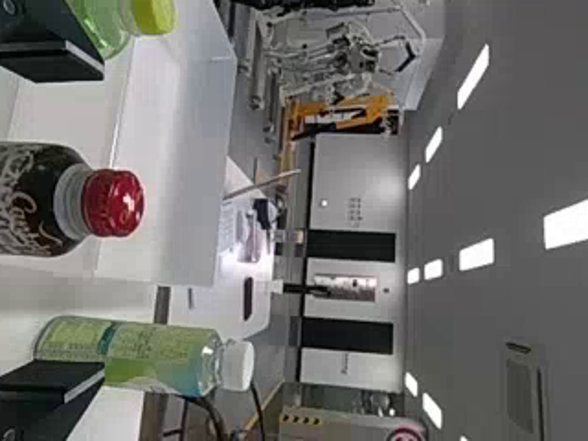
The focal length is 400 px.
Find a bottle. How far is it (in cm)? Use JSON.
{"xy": [41, 201], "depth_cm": 20.8}
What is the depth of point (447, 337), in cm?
611.2
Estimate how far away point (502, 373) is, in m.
3.923
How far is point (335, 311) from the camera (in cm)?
1058.8
